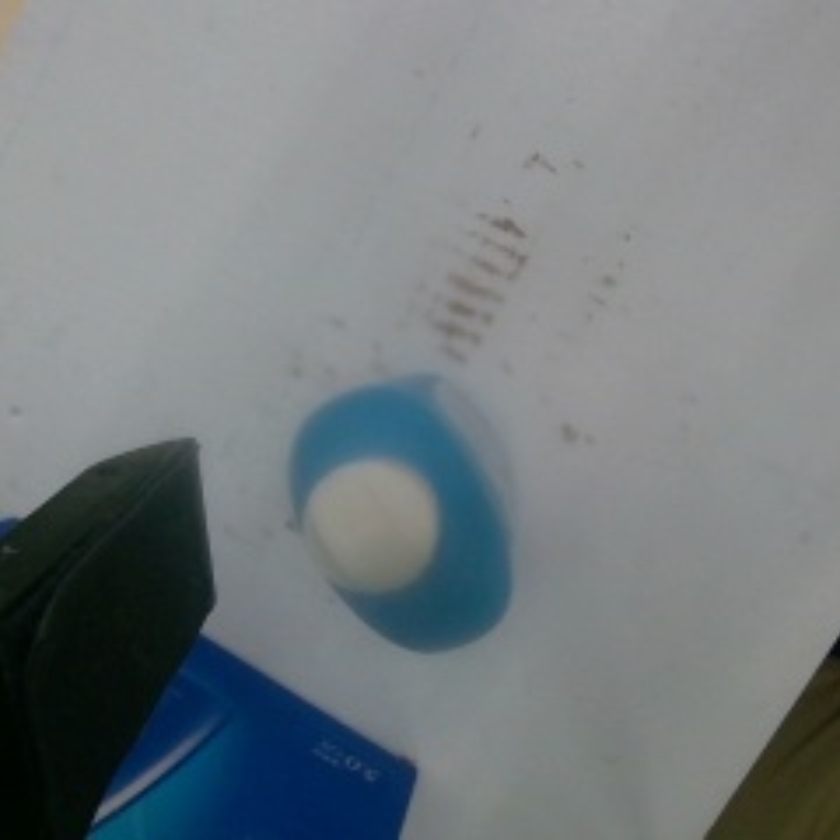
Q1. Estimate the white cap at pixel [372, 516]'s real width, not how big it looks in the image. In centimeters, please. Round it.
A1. Around 3 cm.

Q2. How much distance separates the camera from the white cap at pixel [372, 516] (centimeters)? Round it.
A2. Around 18 cm.

